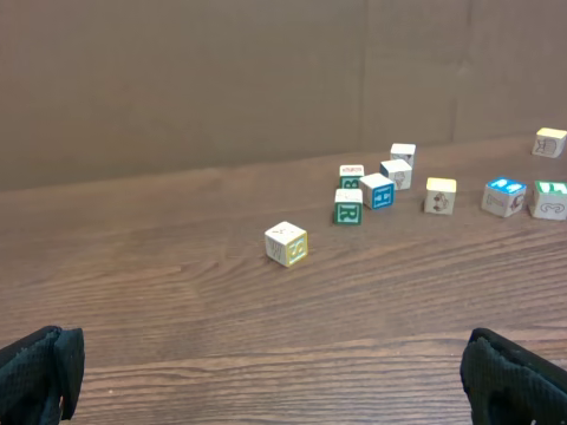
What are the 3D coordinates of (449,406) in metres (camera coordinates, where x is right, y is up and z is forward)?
(0.107, -0.126, 0.254)

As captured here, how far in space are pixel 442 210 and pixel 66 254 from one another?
43.9 centimetres

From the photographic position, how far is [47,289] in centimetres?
37.9

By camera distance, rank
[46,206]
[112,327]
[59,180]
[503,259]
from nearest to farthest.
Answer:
[112,327], [503,259], [46,206], [59,180]

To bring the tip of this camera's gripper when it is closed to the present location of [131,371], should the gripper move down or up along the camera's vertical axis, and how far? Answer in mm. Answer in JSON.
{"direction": "down", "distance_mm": 89}

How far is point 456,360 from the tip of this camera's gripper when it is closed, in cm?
24.2

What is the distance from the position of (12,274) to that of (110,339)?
183 millimetres

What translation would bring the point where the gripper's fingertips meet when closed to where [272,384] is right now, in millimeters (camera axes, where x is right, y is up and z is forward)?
(-1, -90, 180)

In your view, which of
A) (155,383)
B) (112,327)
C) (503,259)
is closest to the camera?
(155,383)

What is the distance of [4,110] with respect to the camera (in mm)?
587

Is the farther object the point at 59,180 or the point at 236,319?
the point at 59,180

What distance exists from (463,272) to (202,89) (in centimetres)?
43.4

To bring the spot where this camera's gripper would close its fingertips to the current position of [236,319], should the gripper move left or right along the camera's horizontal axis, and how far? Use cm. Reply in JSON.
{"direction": "left", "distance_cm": 3.3}

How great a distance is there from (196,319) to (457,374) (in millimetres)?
207

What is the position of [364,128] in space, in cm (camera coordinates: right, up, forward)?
(12.7, 13.4, 61.9)

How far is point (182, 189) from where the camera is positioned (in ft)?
1.830

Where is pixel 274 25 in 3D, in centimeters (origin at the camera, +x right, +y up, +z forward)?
(-1.3, 26.2, 53.6)

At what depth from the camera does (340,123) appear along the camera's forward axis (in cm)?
61.2

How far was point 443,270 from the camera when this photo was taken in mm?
370

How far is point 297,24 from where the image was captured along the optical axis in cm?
53.7

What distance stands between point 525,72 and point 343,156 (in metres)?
0.290

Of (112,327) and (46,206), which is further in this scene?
(46,206)

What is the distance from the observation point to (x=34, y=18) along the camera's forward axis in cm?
52.1

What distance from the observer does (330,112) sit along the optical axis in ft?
1.981

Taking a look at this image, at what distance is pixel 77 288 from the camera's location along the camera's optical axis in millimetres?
378

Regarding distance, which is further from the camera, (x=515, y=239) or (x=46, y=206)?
(x=46, y=206)

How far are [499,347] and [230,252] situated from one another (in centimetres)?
34.9
